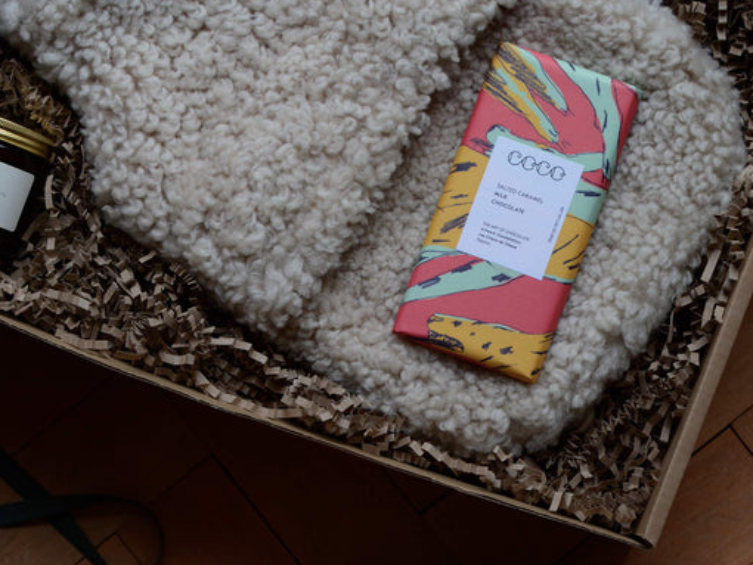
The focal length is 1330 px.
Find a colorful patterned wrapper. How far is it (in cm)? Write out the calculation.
Location: (517, 211)
Endpoints: (464, 359), (570, 64)
Apparent size = √((570 - 464)² + (359 - 64)²) = 313 px
Actual size ≈ 16.0 cm
Distance from the camera = focal length · actual size / apparent size = 1330 · 16.0 / 313 = 68.0 cm
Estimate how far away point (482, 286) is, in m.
0.674
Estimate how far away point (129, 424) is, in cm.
71.6
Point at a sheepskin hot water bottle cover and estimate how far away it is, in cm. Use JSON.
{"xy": [347, 95], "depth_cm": 67.6}
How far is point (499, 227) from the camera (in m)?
0.675
